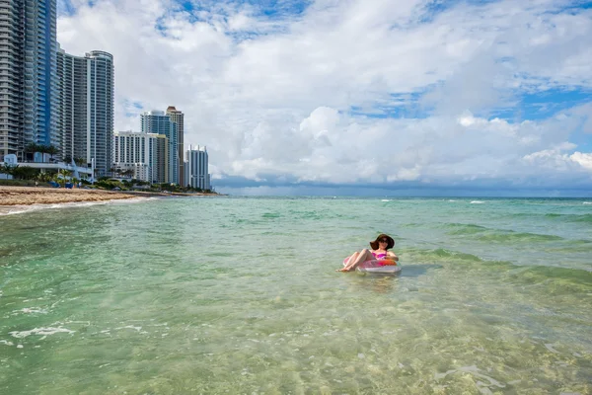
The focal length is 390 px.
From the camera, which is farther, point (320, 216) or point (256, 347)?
point (320, 216)

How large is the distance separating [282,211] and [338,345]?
147 ft

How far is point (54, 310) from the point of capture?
6855 millimetres

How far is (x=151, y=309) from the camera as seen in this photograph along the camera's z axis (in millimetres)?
7078

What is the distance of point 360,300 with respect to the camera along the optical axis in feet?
25.9

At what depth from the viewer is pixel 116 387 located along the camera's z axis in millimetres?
4215

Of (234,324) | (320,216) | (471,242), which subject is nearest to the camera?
(234,324)

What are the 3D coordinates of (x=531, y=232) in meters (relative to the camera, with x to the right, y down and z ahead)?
(13.06, 1.94, 21.78)

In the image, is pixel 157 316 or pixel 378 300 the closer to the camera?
pixel 157 316

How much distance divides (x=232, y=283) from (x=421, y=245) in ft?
32.9

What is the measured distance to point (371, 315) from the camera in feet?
22.6

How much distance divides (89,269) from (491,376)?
32.5 feet

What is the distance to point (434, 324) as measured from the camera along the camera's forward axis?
6430mm

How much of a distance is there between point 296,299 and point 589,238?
17782mm

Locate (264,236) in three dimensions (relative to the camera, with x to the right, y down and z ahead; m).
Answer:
(-1.56, 1.95, 19.66)

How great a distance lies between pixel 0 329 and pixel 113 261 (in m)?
6.16

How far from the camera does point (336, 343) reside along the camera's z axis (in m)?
5.56

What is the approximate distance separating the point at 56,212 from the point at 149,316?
3438 centimetres

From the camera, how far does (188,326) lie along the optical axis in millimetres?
6176

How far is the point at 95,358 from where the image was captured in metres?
4.90

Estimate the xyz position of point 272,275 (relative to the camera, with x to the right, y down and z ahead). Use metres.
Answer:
(-0.61, 2.02, 10.25)

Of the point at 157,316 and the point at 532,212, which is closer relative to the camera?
the point at 157,316

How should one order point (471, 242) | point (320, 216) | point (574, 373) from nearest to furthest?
point (574, 373), point (471, 242), point (320, 216)
